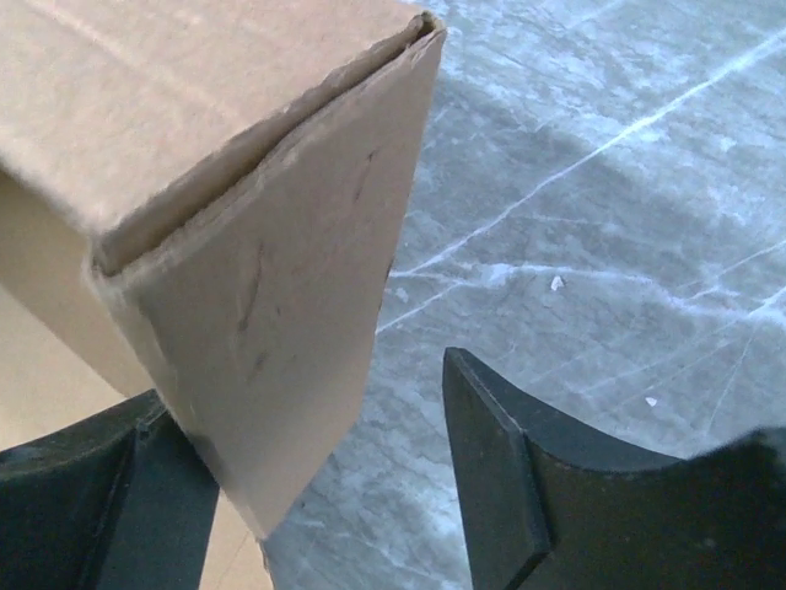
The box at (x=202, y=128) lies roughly 95 millimeters from the fingertips.
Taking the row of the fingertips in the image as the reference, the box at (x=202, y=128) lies above it.
